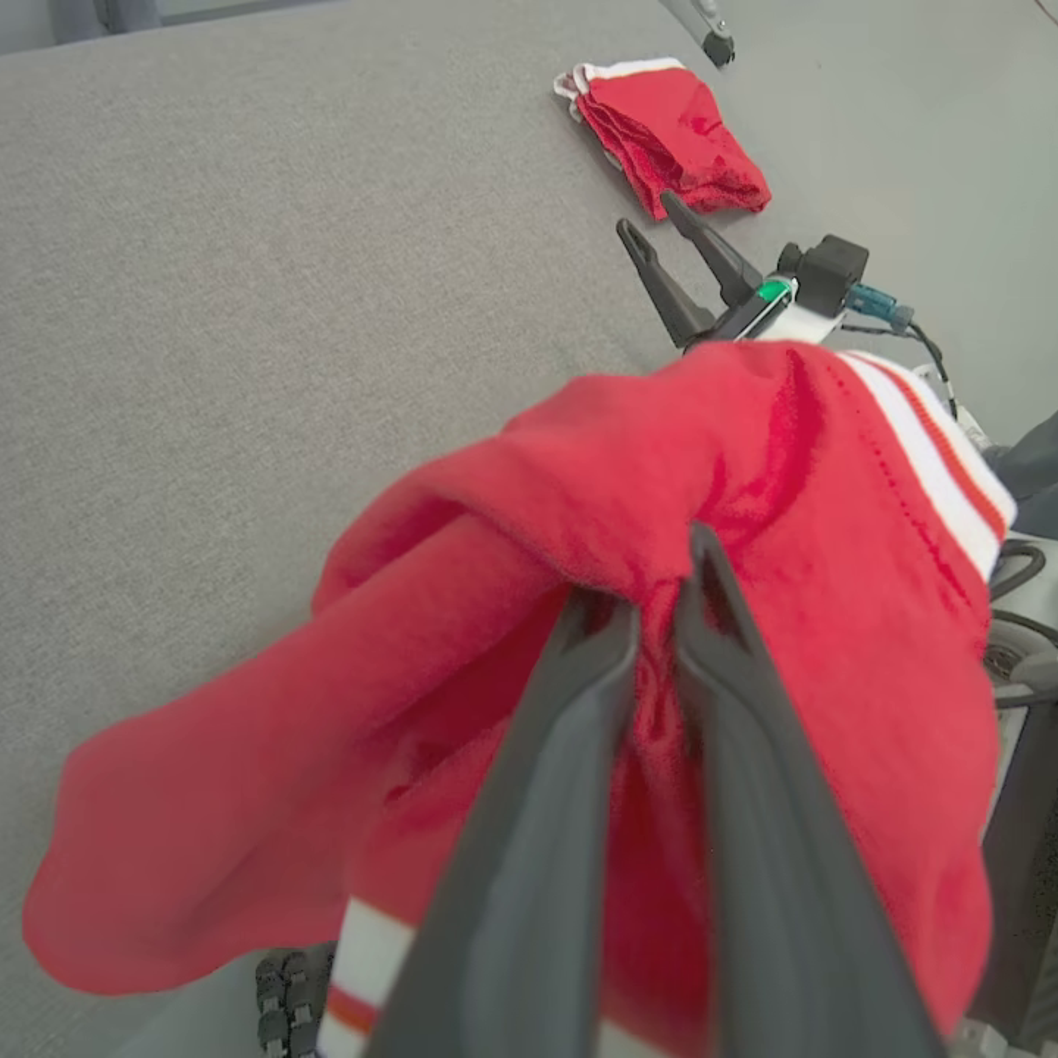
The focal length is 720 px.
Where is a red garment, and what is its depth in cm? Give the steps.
Location: (642, 100)
Endpoints: (613, 64), (721, 209)
Apparent size = sqrt((721 - 613)^2 + (209 - 64)^2) = 181 px
Physical size: about 15.6 cm
Depth = focal length * physical size / apparent size = 720 * 15.6 / 181 = 62.1 cm
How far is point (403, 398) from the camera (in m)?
0.462
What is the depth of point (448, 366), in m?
0.486
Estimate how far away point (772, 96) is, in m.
1.408
